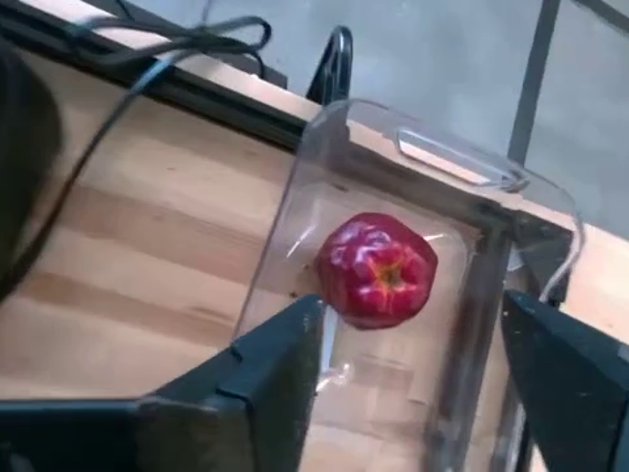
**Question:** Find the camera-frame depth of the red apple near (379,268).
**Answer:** Somewhere near 23 cm.

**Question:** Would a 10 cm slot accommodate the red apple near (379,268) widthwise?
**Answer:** Yes

